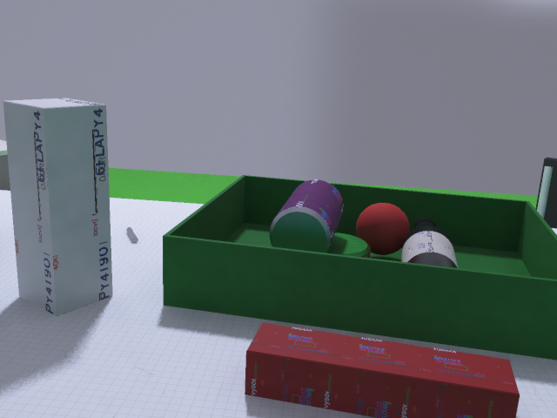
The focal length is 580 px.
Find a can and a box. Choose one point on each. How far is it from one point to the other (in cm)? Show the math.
Can: at (308, 218), depth ~ 60.0 cm
Box: at (377, 376), depth ~ 42.0 cm
Difference in the image plane ~ 11.9 cm
Depth difference = 60.0 - 42.0 = 18.0 cm
Distance = sqrt(difference in the image plane**2 + depth difference**2) = sqrt(11.9**2 + 18.0**2) = 21.6 cm
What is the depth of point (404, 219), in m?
0.71
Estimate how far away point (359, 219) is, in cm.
72.5
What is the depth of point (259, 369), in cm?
44.1
